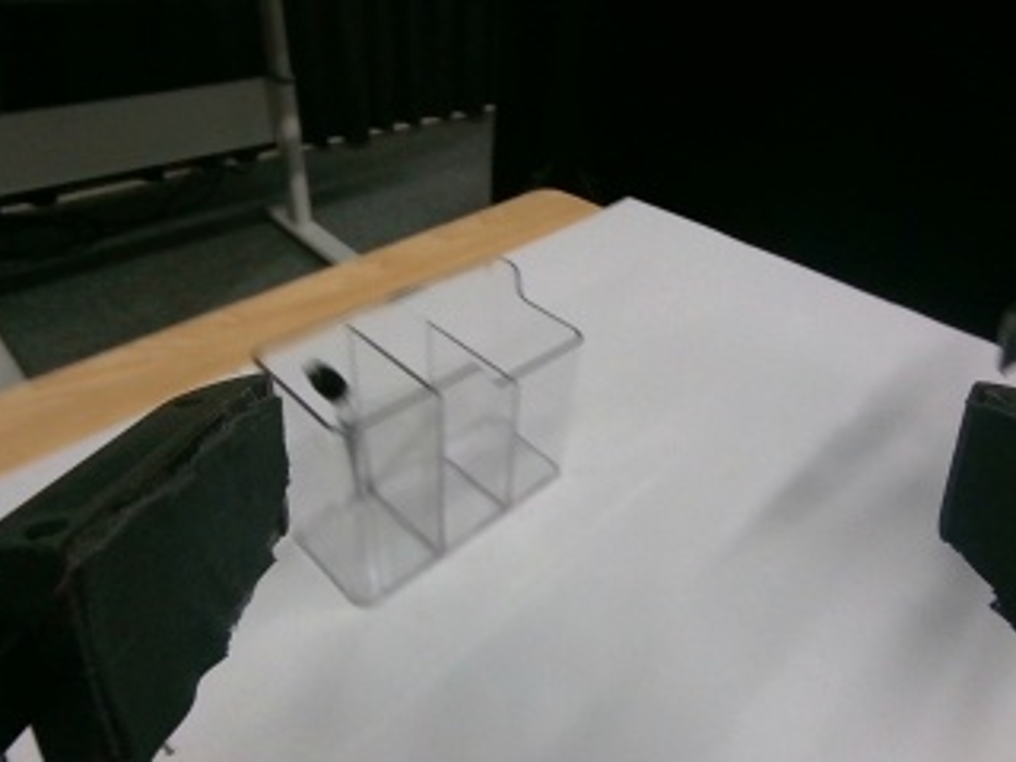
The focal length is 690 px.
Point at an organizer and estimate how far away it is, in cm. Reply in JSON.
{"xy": [423, 388], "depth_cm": 25.0}
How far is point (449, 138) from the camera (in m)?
2.54
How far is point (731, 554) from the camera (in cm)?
33.0
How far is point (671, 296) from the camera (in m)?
0.52
